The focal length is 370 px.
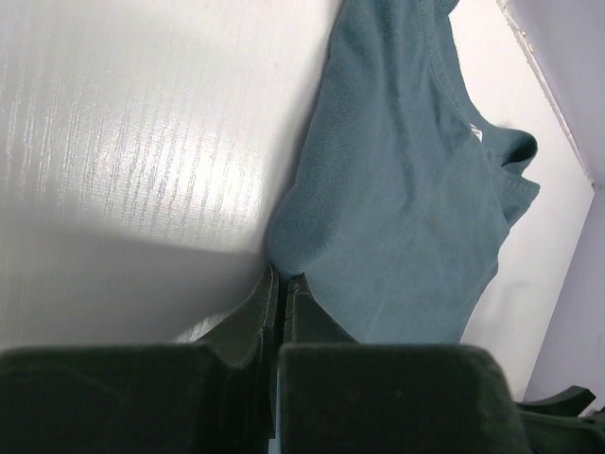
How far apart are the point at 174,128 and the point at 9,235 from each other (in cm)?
5.0

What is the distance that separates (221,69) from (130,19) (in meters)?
0.028

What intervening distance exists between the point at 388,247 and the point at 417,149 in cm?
5.2

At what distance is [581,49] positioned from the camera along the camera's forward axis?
11.40 inches

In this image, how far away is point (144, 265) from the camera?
0.112 meters

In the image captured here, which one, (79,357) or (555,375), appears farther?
(555,375)

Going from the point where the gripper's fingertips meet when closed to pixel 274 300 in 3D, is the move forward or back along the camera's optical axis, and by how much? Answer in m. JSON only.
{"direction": "back", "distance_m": 0.040}

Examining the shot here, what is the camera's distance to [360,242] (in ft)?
0.576

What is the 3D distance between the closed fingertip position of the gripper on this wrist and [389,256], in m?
0.071

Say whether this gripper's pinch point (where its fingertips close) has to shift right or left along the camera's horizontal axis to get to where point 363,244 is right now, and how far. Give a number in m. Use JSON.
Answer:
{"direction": "right", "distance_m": 0.034}

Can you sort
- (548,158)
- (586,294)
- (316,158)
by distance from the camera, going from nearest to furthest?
(316,158) < (548,158) < (586,294)

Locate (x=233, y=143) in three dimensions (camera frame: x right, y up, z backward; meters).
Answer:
(-0.024, 0.029, -0.123)

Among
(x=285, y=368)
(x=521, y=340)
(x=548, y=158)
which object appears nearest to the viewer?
(x=285, y=368)

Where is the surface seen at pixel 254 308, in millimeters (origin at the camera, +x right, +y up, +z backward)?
(-14, -21, -101)

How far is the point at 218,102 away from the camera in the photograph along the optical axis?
11.6 cm

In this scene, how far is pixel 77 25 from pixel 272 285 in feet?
0.287

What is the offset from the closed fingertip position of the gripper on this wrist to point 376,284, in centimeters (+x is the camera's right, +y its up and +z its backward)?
(4.4, -0.9, -4.5)

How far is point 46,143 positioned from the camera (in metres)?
0.088

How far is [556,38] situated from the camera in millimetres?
280

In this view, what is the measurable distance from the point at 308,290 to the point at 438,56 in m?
0.142

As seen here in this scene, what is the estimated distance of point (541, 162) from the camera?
372 mm

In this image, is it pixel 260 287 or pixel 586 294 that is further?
pixel 586 294

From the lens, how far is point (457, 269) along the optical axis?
266 mm

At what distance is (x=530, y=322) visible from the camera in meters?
0.543

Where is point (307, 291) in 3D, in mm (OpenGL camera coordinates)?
(1, -19, -118)

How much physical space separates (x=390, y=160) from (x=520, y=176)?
0.175 m

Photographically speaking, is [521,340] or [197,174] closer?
[197,174]
